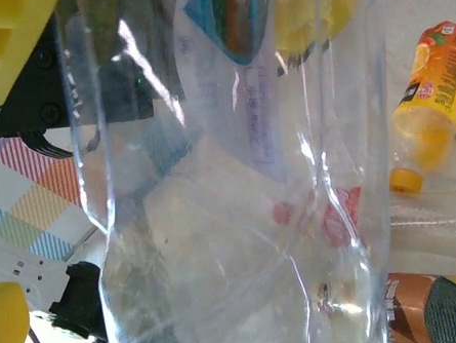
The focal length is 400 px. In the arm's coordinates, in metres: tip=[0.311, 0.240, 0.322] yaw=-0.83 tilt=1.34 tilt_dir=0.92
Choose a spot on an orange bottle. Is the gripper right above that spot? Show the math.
Orange bottle: pixel (436, 91)
Where the gripper would land: below the image
Error right in the image ~ 0.081 m
Error up in the image ~ 0.295 m
Image right, in the arm's axes = (cos(yaw), sin(yaw)) = (cos(-0.83), sin(-0.83)) = (0.675, -0.738)
Image up, in the arm's axes = (-sin(yaw), cos(yaw)) = (0.738, 0.675)
Move = error right * image right + error up * image up = 0.081 * (0.675, -0.738) + 0.295 * (0.738, 0.675) = (0.272, 0.139) m
Goal = tip + move = (0.311, 0.240) + (0.272, 0.139) = (0.583, 0.379) m
Length of the move = sqrt(0.272**2 + 0.139**2) = 0.305 m
Lined up (within 0.02 m)? 0.305 >= 0.02, so no
